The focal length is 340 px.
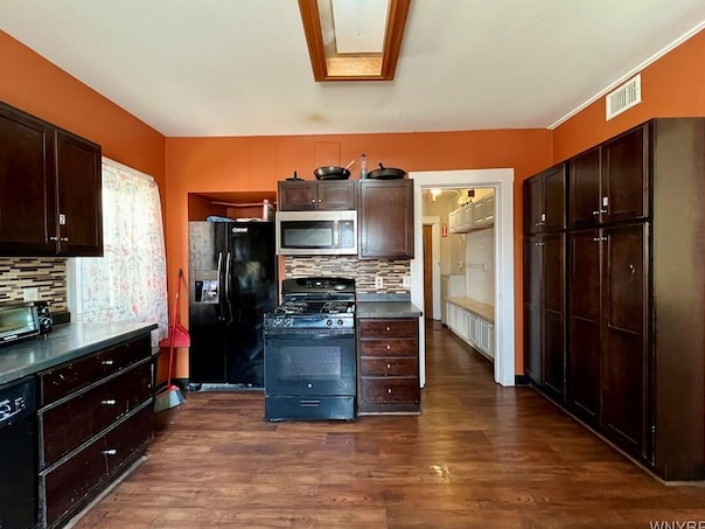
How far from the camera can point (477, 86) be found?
103 inches

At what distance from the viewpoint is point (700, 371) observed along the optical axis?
1944mm

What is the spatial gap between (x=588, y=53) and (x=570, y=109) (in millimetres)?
957

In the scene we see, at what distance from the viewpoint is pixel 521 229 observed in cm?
353

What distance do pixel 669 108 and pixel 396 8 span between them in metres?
1.89

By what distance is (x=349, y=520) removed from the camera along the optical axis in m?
1.76

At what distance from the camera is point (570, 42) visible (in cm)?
209

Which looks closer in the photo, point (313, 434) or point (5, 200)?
point (5, 200)

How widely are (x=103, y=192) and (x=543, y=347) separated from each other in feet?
12.9

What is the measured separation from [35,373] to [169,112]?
93.4 inches

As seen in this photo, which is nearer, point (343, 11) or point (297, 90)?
point (343, 11)

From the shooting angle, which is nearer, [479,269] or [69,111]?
[69,111]

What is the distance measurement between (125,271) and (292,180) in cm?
161

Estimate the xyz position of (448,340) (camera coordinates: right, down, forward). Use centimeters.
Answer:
(155, 123, 554)

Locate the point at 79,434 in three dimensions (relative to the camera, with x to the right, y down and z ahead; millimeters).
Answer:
(-1380, 863, 1735)

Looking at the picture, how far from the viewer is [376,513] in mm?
1809

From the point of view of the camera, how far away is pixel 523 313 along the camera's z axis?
353 centimetres

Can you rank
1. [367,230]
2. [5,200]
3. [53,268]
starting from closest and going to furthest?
[5,200] < [53,268] < [367,230]

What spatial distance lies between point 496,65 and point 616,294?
172cm

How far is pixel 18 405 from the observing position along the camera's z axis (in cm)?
143

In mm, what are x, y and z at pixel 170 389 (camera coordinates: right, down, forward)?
(-1693, 1165, 3196)

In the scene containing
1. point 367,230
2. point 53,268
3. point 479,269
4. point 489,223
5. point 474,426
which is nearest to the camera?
point 53,268

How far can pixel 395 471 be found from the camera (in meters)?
2.15
